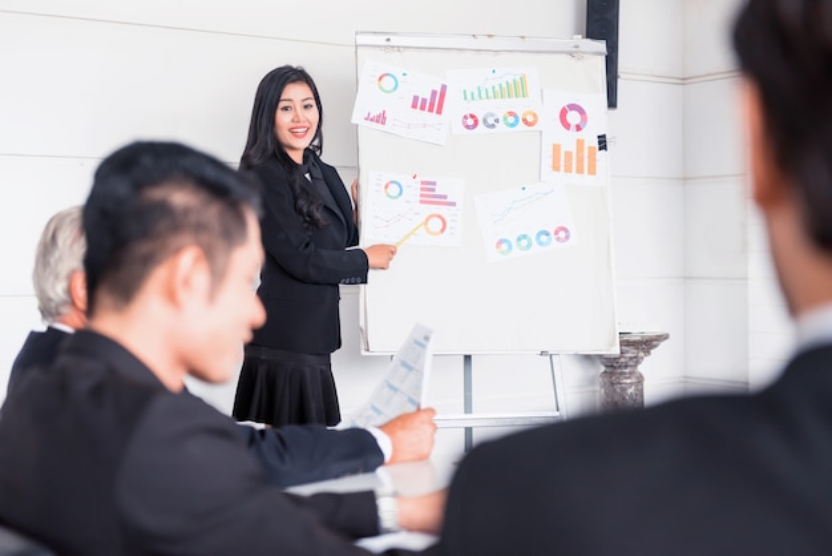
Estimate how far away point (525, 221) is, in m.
5.360
